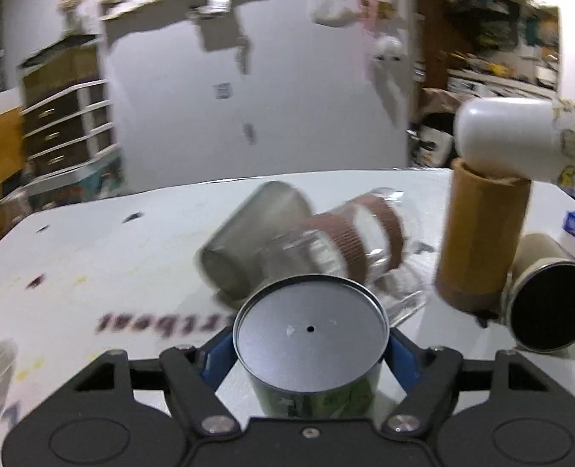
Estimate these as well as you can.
- i need the depth for pixel column 119, row 146
(Unit: m) Number only.
= 1.085
- Along the viewing direction, how far away is pixel column 160, row 52 in m? Number only.
= 0.913
- Say whether pixel column 486, row 18 sits closer to the lens than pixel column 365, row 342 does.
= No.
- Pixel column 160, row 52 to pixel column 263, row 199, how far in m? Number only.
= 0.957
- Quick one: depth of pixel column 541, row 42 in m? Number only.
= 1.235
